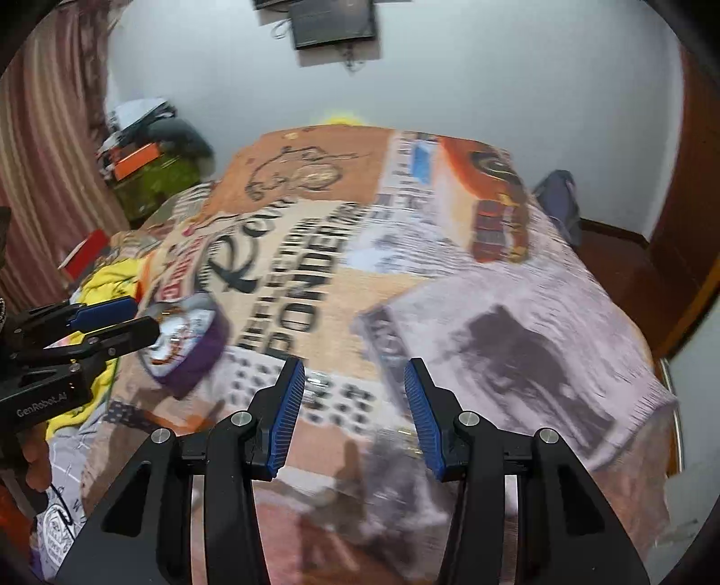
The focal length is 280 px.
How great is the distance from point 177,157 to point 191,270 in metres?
1.547

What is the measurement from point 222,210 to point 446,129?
3.836ft

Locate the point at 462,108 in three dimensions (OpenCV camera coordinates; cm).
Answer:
(53.9, -92.0, 103.8)

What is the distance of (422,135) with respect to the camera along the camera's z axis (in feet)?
2.167

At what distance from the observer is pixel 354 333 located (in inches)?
9.62

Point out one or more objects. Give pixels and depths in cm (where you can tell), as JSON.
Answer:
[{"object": "screen", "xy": [335, 22]}, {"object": "tin", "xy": [189, 341], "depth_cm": 21.9}]

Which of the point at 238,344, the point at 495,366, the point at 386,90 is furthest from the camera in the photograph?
the point at 386,90

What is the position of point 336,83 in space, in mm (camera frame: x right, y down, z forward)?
(-71, -1065, 1075)

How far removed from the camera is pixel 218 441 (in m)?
0.064

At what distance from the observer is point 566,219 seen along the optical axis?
3.288 ft

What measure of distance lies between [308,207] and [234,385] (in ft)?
0.990

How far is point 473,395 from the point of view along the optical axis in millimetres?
195

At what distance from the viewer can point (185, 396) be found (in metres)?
0.204

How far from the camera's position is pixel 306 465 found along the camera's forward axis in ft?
0.562

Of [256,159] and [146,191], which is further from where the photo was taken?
[146,191]

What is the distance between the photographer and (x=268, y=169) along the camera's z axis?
0.606 meters

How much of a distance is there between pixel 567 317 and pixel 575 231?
1.240 m

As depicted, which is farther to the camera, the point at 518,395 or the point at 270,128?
the point at 270,128
